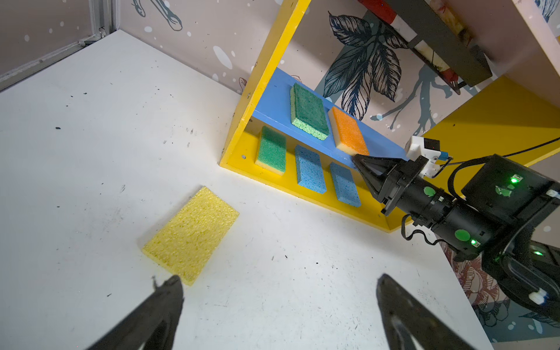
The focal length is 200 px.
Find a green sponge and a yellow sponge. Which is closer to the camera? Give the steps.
Green sponge: pixel (271, 150), depth ~ 45.3 cm
Yellow sponge: pixel (193, 235), depth ~ 28.0 cm
Compare the depths: 28.0 < 45.3
Closer to the camera: yellow sponge
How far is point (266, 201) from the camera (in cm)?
40.3
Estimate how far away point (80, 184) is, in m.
0.259
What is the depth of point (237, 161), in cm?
40.8
